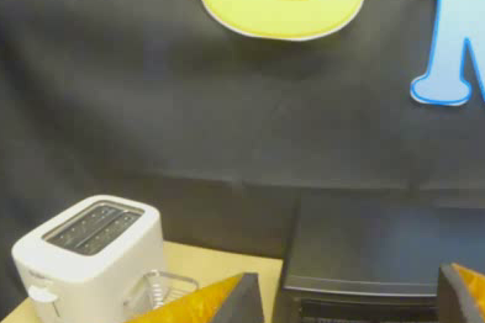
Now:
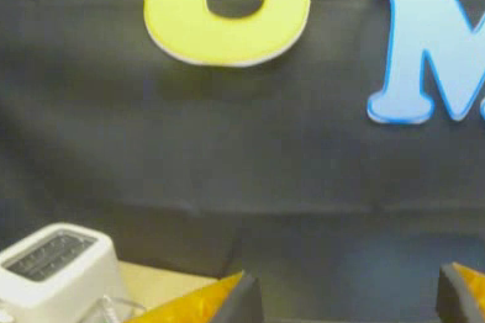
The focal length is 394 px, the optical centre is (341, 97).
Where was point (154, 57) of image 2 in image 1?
[207, 29]
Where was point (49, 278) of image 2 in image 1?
[98, 251]
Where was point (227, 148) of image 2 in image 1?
[275, 122]
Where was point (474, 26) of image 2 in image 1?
out of view
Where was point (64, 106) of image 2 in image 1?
[106, 75]
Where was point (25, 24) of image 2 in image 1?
out of view
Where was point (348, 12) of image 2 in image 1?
out of view
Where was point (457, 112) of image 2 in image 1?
out of view
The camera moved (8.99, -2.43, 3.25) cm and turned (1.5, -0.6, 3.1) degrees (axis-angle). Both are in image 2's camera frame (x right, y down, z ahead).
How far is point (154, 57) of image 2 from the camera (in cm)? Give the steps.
In image 1: (207, 29)
Lens distortion: too large to triangulate
Estimated depth ≈ 63.2 cm
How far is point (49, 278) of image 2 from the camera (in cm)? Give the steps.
In image 1: (98, 251)
Lens distortion: too large to triangulate
Estimated depth ≈ 32.6 cm
